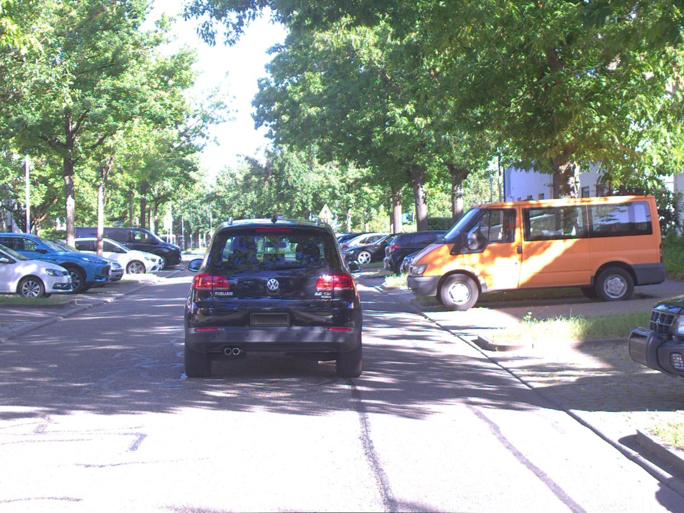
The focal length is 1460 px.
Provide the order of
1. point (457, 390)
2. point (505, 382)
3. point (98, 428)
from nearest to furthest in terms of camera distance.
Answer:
point (98, 428), point (457, 390), point (505, 382)

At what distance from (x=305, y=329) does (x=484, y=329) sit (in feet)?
26.4

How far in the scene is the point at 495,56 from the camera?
103 ft

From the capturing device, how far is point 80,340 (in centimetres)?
2100

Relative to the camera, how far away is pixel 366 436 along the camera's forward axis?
35.2ft

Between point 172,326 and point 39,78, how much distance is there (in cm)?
843

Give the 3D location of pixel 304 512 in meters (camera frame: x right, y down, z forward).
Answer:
(-0.20, 1.37, 7.92)

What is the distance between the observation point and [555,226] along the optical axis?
27.4m

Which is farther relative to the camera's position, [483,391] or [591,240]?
[591,240]

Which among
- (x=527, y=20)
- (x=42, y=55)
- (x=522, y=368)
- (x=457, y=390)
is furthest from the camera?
(x=42, y=55)

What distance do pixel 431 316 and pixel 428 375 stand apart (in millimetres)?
10104

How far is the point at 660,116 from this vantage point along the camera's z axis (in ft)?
99.3

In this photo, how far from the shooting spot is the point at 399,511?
792cm

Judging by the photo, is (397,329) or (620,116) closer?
(397,329)

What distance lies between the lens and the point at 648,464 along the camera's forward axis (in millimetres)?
9746

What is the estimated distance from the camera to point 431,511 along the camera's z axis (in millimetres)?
7902

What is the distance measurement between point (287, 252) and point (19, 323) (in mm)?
12118

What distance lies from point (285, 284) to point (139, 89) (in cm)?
3083

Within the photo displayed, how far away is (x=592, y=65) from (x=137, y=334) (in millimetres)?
13629

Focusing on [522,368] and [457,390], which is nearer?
[457,390]

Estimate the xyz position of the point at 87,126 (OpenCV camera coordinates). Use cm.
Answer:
(-820, -415, 4714)

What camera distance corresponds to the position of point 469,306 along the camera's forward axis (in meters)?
26.9

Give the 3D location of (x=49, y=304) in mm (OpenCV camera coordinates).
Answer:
(-6113, 994, 30587)
